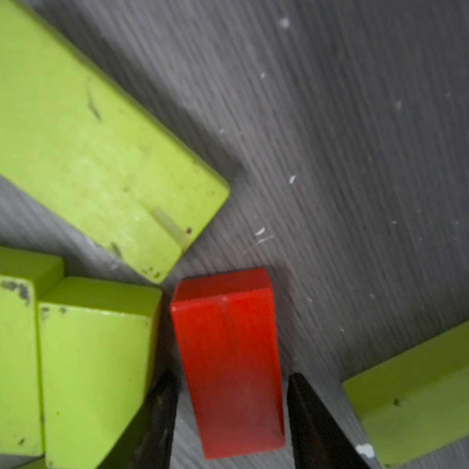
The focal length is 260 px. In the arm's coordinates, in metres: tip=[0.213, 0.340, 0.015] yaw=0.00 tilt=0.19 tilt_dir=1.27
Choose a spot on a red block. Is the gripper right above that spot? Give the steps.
Red block: at (228, 345)
Going straight down, the gripper lands at: (237, 386)
Offset right in the image ~ -0.004 m
Offset up in the image ~ 0.027 m
Image right, in the arm's axes = (cos(yaw), sin(yaw)) = (cos(0.00), sin(0.00)) = (1.000, 0.000)
Image up, in the arm's axes = (-sin(yaw), cos(yaw)) = (0.000, 1.000)
Move = offset right * image right + offset up * image up = -0.004 * (1.000, 0.000) + 0.027 * (0.000, 1.000) = (-0.004, 0.027) m
New position = tip + move = (0.213, 0.340) + (-0.004, 0.027) = (0.209, 0.367) m
Length of the move = sqrt((-0.004)**2 + 0.027**2) = 0.027 m
Lined up (within 0.02 m)? 0.027 >= 0.02, so no
